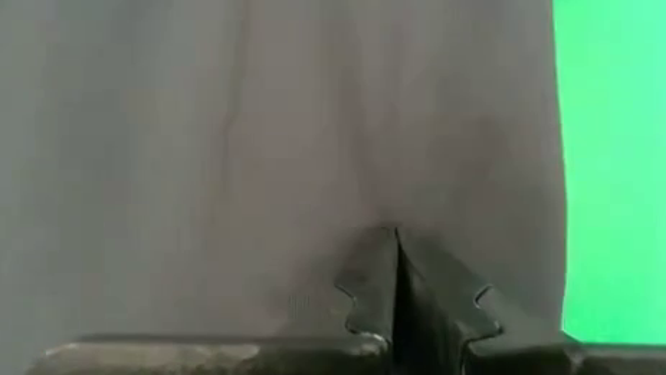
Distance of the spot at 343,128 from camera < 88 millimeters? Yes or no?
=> no
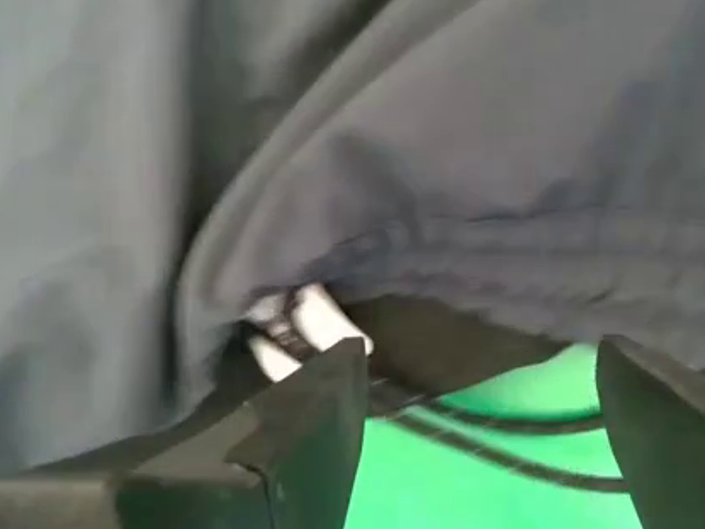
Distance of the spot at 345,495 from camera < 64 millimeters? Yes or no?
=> no
